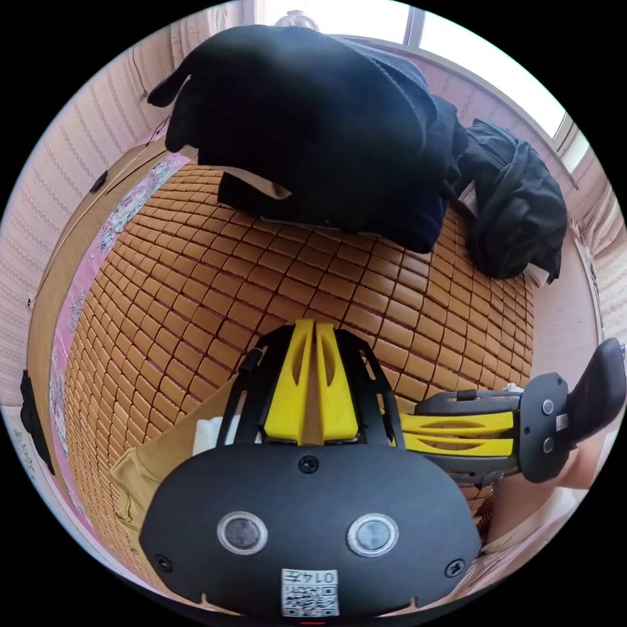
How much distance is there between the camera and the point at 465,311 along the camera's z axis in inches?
7.87

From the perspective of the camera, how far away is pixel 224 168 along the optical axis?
5.52 inches

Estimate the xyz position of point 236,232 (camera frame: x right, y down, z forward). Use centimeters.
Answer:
(-10.7, -11.9, 21.9)

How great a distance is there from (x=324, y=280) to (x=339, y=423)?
0.164 metres

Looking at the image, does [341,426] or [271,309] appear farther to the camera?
[271,309]

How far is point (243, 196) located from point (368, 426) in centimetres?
25.4

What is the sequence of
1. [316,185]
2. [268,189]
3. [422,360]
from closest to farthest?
[316,185] < [268,189] < [422,360]

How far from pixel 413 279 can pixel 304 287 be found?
135mm

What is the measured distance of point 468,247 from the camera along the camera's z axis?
0.216m

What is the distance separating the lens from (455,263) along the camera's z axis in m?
0.217

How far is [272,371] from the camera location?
8.3 cm

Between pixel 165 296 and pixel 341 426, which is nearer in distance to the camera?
pixel 341 426

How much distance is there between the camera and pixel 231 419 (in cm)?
6.3

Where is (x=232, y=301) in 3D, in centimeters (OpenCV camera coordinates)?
(-9.4, -2.2, 19.6)

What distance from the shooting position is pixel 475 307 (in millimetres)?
202

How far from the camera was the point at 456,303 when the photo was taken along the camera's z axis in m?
0.202

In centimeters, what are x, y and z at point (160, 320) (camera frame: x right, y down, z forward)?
(-19.8, -0.1, 18.7)

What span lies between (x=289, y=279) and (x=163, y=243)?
22.4 centimetres

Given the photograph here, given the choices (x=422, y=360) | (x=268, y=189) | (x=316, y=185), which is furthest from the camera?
(x=422, y=360)

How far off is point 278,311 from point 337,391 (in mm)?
135

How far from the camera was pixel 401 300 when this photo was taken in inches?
7.87

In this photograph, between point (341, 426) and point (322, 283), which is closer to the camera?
point (341, 426)
